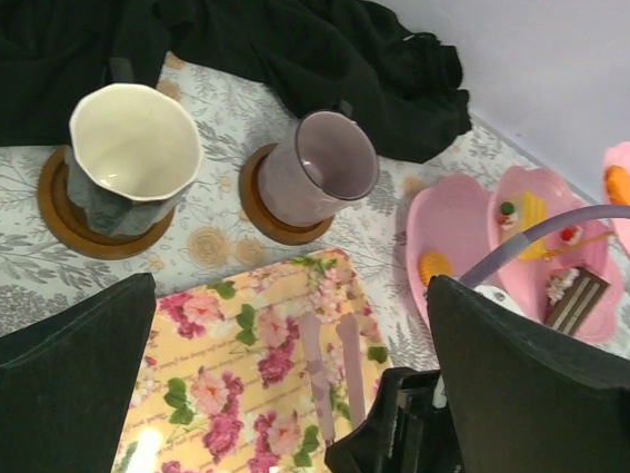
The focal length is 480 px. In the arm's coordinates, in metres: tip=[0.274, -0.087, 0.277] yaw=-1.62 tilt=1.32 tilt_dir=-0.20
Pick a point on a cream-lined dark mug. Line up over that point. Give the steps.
Cream-lined dark mug: pixel (135, 154)
Spot straight below the gripper: (122, 367)
Error right in the image ≈ -0.021 m (measured in the arm's xy plane; from this camera angle, the point appears right of the landing spot)
Error up in the image ≈ 0.157 m
Image right, in the arm's axes = (cos(yaw), sin(yaw)) = (cos(-1.62), sin(-1.62)) = (-0.049, -0.999)
Image up, in the arm's axes = (-sin(yaw), cos(yaw)) = (0.999, -0.049)
Move = error right × image right + error up × image up = -0.021 × (-0.049, -0.999) + 0.157 × (0.999, -0.049) = (0.158, 0.013) m
Target = tip + move = (0.274, -0.087) + (0.158, 0.013) = (0.432, -0.074) m
Length of the move = √(0.158² + 0.013²) = 0.159 m
Lined up before moving (within 0.02 m)? 0.159 ≥ 0.02, so no
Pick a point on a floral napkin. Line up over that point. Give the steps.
Floral napkin: pixel (222, 424)
Spot straight below the gripper: (122, 367)
Error right in the image ≈ 0.084 m
Error up in the image ≈ -0.040 m
Image right, in the arm's axes = (cos(yaw), sin(yaw)) = (cos(-1.62), sin(-1.62)) = (-0.049, -0.999)
Image up, in the arm's axes = (-sin(yaw), cos(yaw)) = (0.999, -0.049)
Move = error right × image right + error up × image up = 0.084 × (-0.049, -0.999) + (-0.040) × (0.999, -0.049) = (-0.044, -0.082) m
Target = tip + move = (0.274, -0.087) + (-0.044, -0.082) = (0.230, -0.169) m
Length of the move = √((-0.044)² + (-0.082)²) = 0.093 m
Lined up before moving (within 0.02 m)? 0.093 ≥ 0.02, so no
